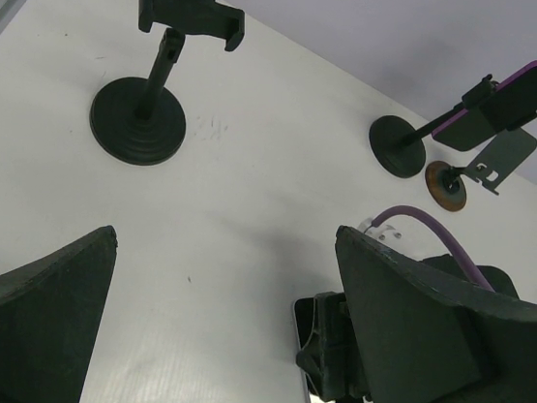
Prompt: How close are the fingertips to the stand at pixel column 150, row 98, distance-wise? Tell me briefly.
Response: Looks like 11.4 in.

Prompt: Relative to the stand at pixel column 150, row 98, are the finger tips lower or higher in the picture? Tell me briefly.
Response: In the picture, the finger tips appear lower than the stand at pixel column 150, row 98.

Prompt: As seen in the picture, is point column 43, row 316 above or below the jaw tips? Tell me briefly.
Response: In the picture, point column 43, row 316 is below the jaw tips.

